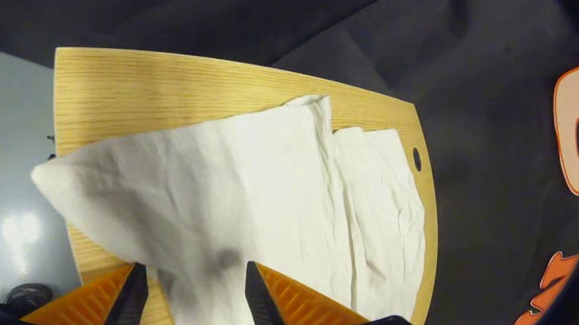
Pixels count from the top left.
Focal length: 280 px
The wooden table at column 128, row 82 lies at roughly 0.137 meters from the camera.
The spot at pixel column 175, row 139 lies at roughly 0.153 meters from the camera.
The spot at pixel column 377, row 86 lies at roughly 0.690 meters from the camera.
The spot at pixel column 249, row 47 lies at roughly 0.620 meters from the camera.
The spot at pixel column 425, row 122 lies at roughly 0.687 meters from the camera.
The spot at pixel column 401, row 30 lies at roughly 0.538 meters from the camera.
